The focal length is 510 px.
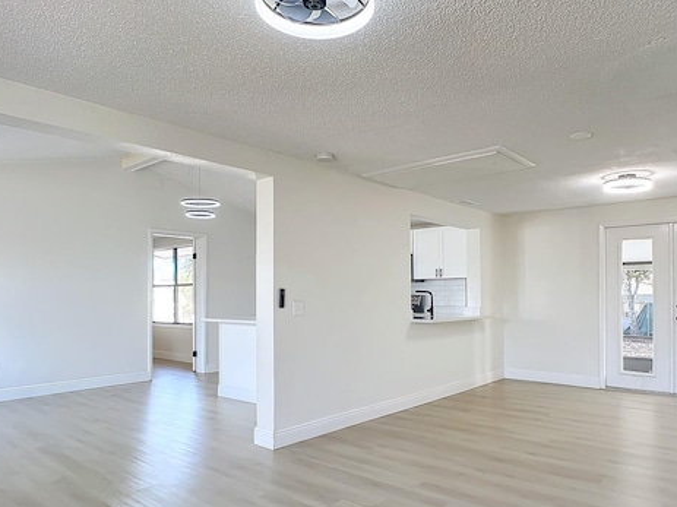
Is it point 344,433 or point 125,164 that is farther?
point 125,164

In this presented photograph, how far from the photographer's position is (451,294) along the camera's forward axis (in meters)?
7.73

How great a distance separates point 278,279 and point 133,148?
140 centimetres

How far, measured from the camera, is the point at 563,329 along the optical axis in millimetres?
6605

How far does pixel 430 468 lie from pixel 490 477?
1.35 ft

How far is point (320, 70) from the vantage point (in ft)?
8.62

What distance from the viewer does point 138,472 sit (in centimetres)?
342

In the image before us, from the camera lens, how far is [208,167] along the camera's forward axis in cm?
384

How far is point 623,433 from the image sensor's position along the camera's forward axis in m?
4.18

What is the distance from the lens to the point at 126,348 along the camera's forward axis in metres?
6.93

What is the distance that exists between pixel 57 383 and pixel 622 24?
6.66 m

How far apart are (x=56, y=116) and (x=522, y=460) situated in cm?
372

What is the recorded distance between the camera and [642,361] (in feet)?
19.7

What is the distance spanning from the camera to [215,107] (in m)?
3.16

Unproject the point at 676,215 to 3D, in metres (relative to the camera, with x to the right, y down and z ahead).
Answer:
(3.88, -0.43, 5.78)

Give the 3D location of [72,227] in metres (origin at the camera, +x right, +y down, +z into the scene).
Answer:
(-3.34, -0.32, 6.56)

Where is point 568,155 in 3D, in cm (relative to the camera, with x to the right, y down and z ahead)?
(184, -78, 409)

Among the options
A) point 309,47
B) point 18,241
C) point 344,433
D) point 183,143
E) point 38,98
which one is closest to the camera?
point 309,47

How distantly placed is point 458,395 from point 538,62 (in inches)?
171

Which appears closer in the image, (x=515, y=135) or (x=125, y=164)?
(x=515, y=135)

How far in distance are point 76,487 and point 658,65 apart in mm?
4055

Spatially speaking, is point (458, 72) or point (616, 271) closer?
point (458, 72)

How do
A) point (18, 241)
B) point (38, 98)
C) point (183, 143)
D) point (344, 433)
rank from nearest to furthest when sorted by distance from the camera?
1. point (38, 98)
2. point (183, 143)
3. point (344, 433)
4. point (18, 241)
